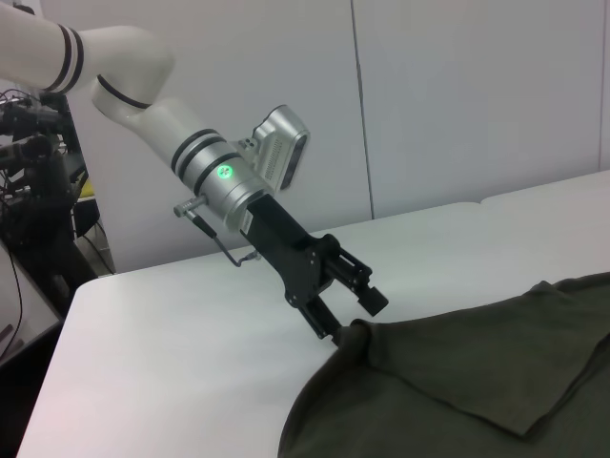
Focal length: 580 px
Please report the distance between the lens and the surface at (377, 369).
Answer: Approx. 50.6 centimetres
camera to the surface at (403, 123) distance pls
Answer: Approx. 87.9 centimetres
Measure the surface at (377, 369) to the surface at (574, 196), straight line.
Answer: Approx. 51.3 centimetres
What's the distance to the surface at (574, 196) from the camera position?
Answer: Approx. 85.9 centimetres
